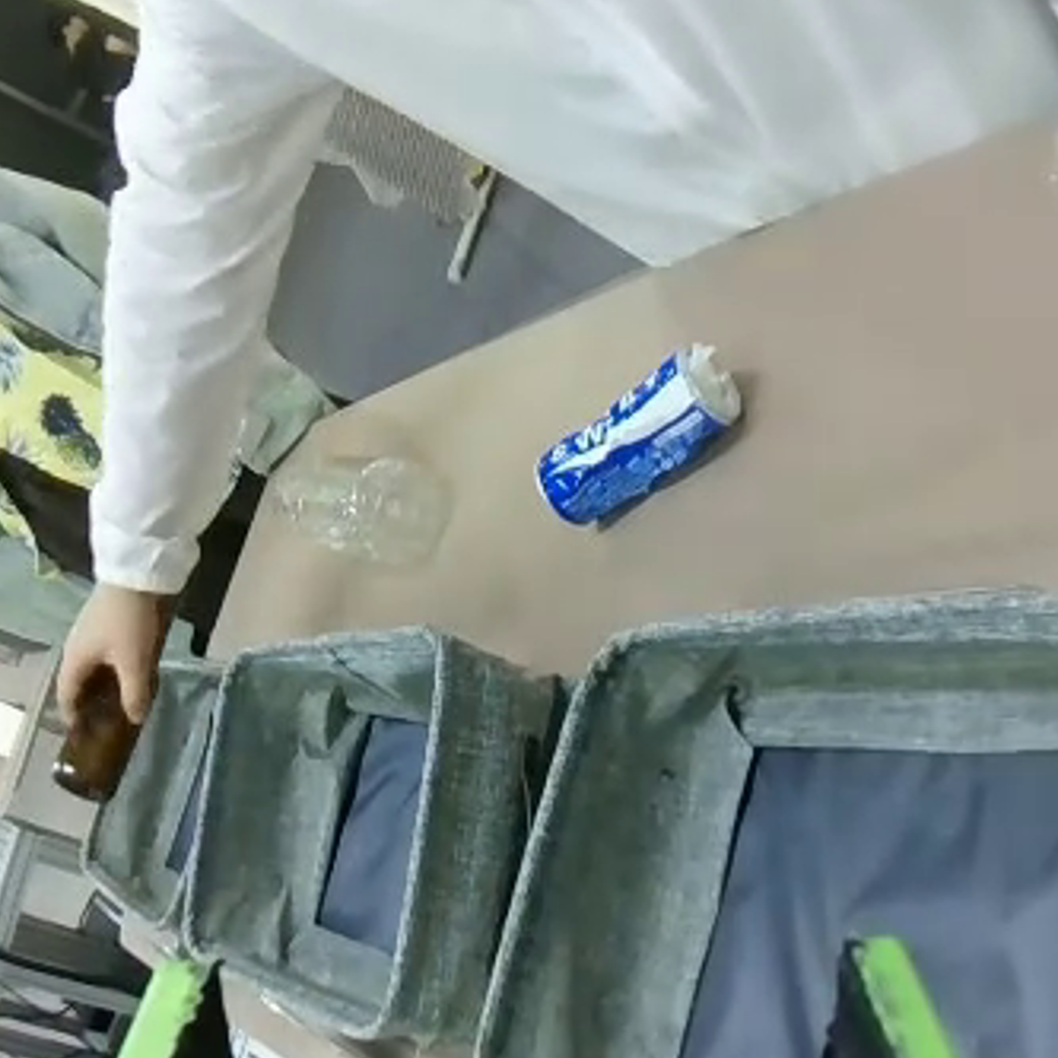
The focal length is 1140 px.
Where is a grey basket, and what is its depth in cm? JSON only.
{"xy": [300, 703], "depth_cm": 82.8}
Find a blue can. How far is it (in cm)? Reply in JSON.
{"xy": [681, 408], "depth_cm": 61.3}
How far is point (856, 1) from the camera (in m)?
0.492
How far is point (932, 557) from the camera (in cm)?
49.0
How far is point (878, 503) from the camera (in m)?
0.530
